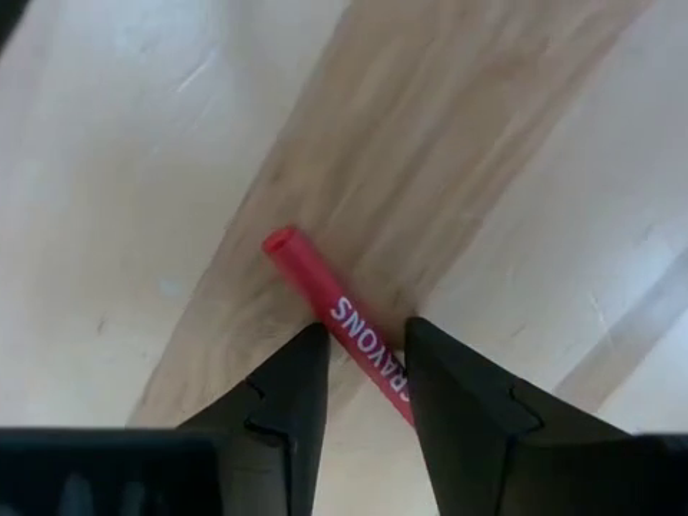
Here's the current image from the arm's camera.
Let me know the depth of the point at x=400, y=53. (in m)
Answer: 0.08 m
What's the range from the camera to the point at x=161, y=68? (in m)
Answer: 0.08 m
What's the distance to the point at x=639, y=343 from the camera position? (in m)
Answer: 0.11 m
